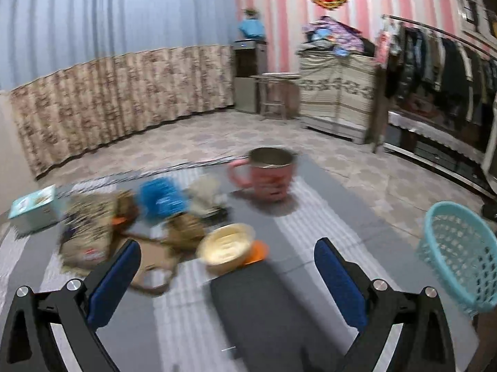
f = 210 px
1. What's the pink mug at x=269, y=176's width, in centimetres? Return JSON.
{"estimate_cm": 10.3}
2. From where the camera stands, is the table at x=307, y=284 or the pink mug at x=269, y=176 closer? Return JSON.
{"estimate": "table"}
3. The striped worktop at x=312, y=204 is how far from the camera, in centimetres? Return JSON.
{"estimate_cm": 31.9}
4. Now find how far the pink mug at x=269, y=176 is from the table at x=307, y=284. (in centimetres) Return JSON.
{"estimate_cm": 15.3}
